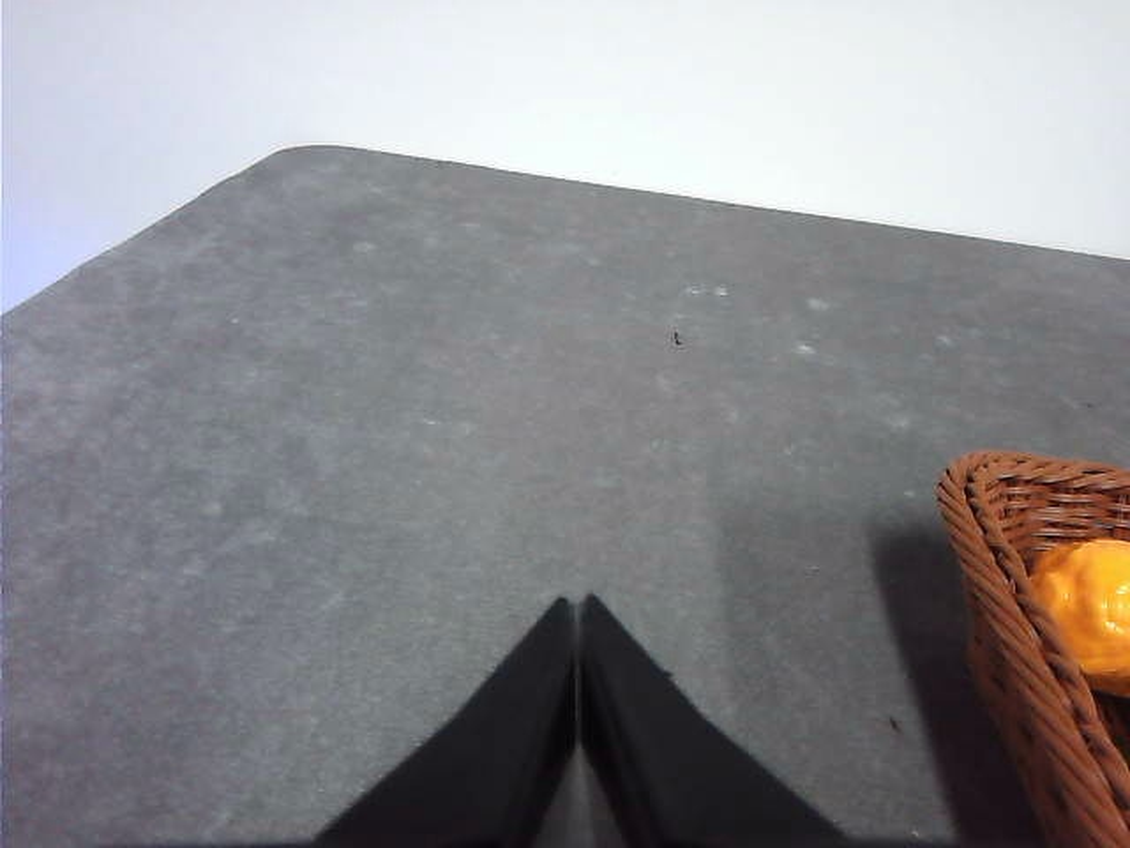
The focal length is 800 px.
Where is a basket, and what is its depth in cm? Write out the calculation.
Location: (1010, 504)
Endpoints: (1033, 456), (1033, 808)
Size in the image = 808 - 456 = 352 px
Actual size ≈ 11.6 cm
Depth = focal length · actual size / size in the image = 800 · 11.6 / 352 = 26.4 cm
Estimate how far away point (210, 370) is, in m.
0.391
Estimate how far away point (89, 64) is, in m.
0.712
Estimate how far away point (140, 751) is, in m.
0.224
